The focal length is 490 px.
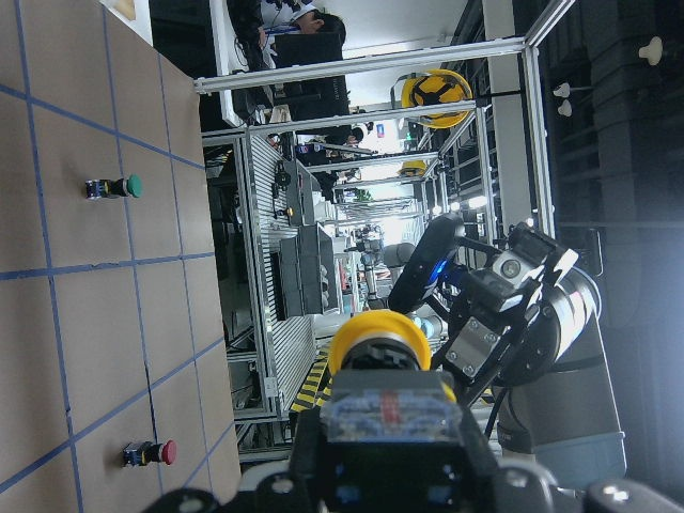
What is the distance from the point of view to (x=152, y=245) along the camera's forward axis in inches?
39.92

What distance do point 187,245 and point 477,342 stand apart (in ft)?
3.41

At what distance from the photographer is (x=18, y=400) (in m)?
0.60

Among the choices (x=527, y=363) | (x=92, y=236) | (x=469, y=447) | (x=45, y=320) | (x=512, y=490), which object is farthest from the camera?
(x=92, y=236)

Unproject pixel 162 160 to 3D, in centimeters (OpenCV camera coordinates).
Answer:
(-41.2, -21.3, 111.0)

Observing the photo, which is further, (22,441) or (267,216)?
(267,216)

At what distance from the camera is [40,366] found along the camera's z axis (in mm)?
649

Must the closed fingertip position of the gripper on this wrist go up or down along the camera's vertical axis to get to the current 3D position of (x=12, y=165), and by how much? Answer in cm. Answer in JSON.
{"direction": "up", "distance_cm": 17.5}

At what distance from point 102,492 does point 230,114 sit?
55.98 inches

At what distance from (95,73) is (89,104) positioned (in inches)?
2.72

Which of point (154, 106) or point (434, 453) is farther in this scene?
point (154, 106)

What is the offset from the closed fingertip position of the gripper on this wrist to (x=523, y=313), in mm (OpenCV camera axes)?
(83, -27, 105)

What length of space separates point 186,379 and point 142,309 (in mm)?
247

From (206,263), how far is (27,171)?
2.250 feet

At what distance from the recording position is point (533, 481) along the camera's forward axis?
0.364 ft

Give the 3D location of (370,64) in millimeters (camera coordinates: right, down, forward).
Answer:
(67, -543, 1405)

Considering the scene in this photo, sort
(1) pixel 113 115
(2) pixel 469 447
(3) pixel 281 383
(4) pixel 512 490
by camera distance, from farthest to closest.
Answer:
(3) pixel 281 383 → (1) pixel 113 115 → (2) pixel 469 447 → (4) pixel 512 490

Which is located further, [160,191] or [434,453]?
[160,191]

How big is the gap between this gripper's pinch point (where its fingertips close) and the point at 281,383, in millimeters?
2075

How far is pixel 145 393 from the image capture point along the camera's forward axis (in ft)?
3.04

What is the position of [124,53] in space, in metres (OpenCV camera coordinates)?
(-0.436, -0.396, 0.968)

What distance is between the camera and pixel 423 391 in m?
0.14

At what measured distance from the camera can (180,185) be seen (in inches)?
46.79

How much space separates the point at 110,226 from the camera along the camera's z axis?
2.817 ft

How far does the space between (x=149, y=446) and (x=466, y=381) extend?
0.79 m

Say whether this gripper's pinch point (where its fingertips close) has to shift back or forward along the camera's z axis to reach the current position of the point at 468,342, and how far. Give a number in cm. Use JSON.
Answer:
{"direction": "forward", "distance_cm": 11.0}

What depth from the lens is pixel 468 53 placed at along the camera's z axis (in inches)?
54.55
